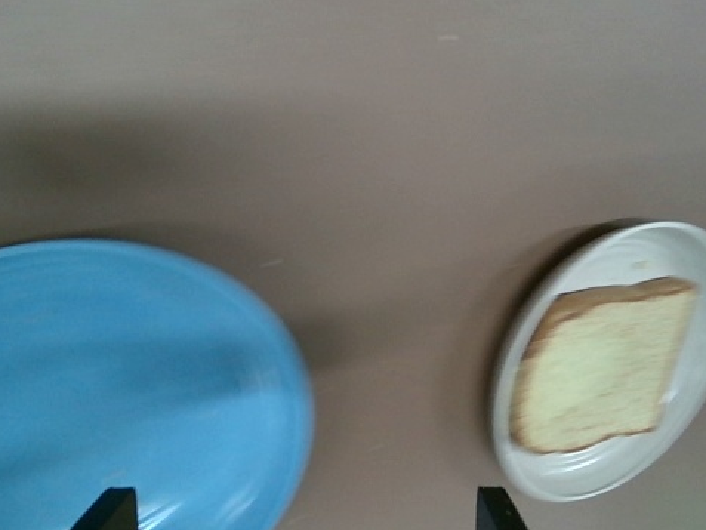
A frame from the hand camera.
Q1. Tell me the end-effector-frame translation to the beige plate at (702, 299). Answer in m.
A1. right: 0.26, up: 0.03, forward: 0.24

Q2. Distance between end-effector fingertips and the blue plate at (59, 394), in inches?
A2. 6

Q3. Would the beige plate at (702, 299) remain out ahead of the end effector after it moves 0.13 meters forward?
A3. Yes

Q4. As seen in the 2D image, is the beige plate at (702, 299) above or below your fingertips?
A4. Above

